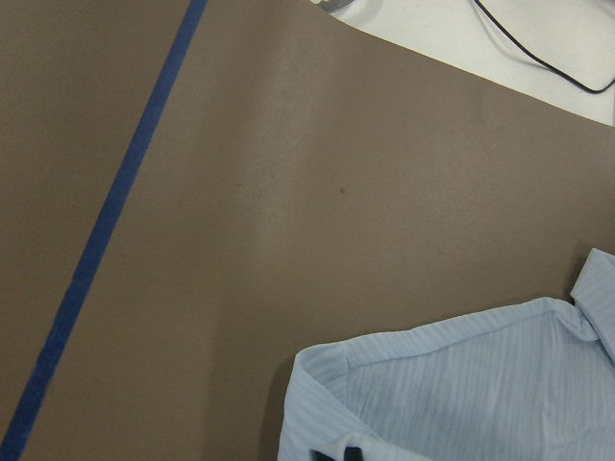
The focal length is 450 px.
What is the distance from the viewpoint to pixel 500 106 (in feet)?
1.030

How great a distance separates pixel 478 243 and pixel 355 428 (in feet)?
0.461

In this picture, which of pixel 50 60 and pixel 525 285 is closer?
pixel 50 60

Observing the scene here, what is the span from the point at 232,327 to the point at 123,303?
0.057 m

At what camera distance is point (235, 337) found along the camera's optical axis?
23.8 centimetres

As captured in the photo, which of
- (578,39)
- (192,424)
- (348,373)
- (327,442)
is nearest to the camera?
(327,442)

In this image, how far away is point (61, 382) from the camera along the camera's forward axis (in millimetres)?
215

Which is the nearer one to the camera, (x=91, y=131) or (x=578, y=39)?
(x=91, y=131)

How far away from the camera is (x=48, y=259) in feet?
0.749

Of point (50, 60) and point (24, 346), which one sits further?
point (50, 60)

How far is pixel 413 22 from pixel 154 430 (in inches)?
16.68

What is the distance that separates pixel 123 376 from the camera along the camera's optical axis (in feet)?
0.728

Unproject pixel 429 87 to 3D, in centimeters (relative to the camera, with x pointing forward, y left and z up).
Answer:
(30.5, -8.3, 9.9)

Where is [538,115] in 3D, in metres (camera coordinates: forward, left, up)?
(0.319, -0.165, 0.084)

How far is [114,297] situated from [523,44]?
18.39 inches

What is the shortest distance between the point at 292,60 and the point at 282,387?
0.199m

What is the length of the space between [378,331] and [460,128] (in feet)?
0.492

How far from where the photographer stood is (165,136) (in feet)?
0.845

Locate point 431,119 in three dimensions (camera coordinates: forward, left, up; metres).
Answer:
(0.299, -0.083, 0.076)

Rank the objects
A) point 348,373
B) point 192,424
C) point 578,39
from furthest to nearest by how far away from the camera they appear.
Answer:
point 578,39
point 348,373
point 192,424

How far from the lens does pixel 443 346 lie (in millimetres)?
260

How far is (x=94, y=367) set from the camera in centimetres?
22.0

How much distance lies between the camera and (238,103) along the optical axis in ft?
0.893
